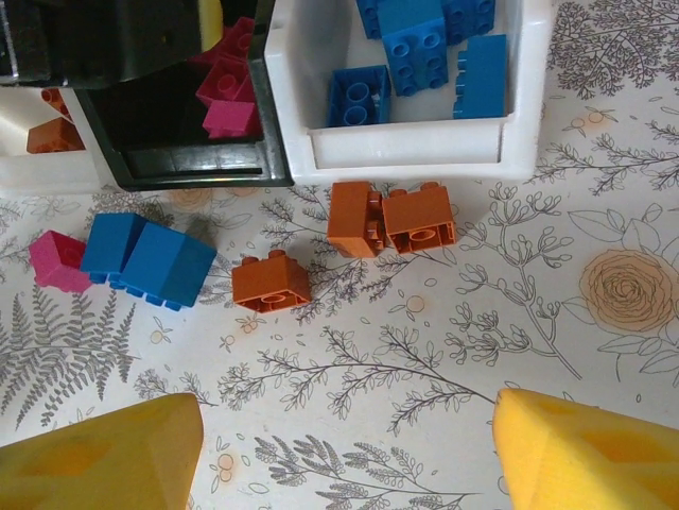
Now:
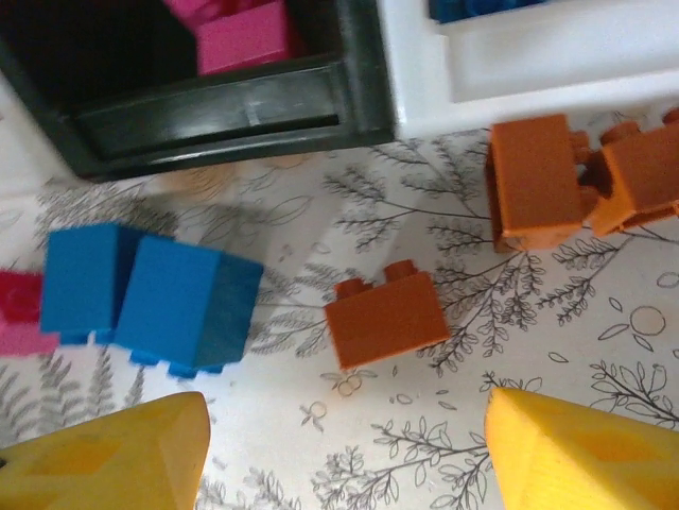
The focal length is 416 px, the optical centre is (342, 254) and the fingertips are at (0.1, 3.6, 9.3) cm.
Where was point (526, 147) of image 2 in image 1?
[346, 195]
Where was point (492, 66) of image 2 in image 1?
[338, 153]
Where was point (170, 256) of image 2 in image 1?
[159, 234]
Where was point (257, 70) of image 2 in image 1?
[225, 139]
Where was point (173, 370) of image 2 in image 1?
[148, 298]
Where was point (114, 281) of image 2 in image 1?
[126, 245]
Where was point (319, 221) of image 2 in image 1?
[253, 229]
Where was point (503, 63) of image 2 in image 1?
[343, 152]
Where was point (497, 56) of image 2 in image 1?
[339, 148]
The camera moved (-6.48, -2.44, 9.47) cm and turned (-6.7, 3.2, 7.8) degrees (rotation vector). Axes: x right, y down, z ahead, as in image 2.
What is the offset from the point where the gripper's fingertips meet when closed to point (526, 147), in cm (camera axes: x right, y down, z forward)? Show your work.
In image 1: (346, 195)
Lens distortion: small
With the camera's turn undone = (346, 195) rotated by (6.7, -3.2, -7.8) degrees = (311, 146)
Shift in x = 311 - 526 = -215 px
Pixels from centre = 311 - 342 = -31 px
Depth = (focal length * move right - pixels from centre * move ahead) / shift = (416 * (-6.48) - (-31) * 9.47) / (-215) = (-2695.68 - (-293.57)) / (-215) = -2402.11 / (-215) = 11.2 cm
Right of the camera = (x - centre x) * depth / focal length = (526 - 342) * 11.2 / 416 = 5.0 cm
Down from the camera = (y - centre y) * depth / focal length = (147 - 254) * 11.2 / 416 = -2.9 cm
Offset = (right, down, depth) - fingertips = (5.0, -2.9, 11.2) - (0.1, 3.6, 9.3) = (4.9, -6.5, 1.9) cm
If I closed now, would that point be between the fingertips? no
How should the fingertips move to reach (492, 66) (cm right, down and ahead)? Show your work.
In image 1: (338, 153)
Lens distortion: small
With the camera's turn undone = (338, 153) rotated by (6.7, -3.2, -7.8) degrees = (297, 103)
Shift in x = 297 - 492 = -195 px
Pixels from centre = 297 - 342 = -45 px
Depth = (focal length * move right - pixels from centre * move ahead) / shift = (416 * (-6.48) - (-45) * 9.47) / (-195) = (-2695.68 - (-426.15)) / (-195) = -2269.53 / (-195) = 11.6 cm
Right of the camera = (x - centre x) * depth / focal length = (492 - 342) * 11.6 / 416 = 4.2 cm
Down from the camera = (y - centre y) * depth / focal length = (66 - 254) * 11.6 / 416 = -5.2 cm
Offset = (right, down, depth) - fingertips = (4.2, -5.2, 11.6) - (0.1, 3.6, 9.3) = (4.1, -8.8, 2.3) cm
If I closed now, would that point be between the fingertips? no
